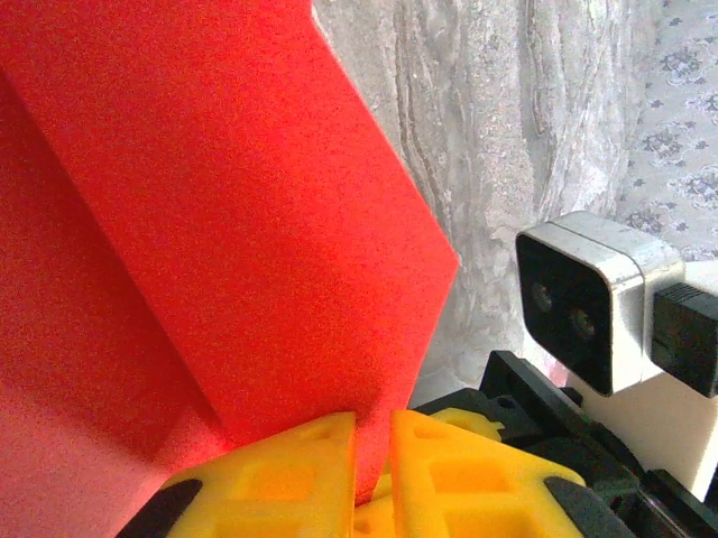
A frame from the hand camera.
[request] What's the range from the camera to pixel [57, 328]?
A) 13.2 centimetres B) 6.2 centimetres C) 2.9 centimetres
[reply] B)
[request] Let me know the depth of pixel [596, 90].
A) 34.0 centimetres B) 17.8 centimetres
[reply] A)
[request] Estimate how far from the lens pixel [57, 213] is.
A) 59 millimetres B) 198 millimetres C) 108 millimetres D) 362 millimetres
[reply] A)
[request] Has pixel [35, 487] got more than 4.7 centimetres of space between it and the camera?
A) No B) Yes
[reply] B)
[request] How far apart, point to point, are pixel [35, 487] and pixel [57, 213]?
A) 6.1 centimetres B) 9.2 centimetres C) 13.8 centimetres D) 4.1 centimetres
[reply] D)
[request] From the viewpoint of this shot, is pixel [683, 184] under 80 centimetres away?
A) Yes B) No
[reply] A)
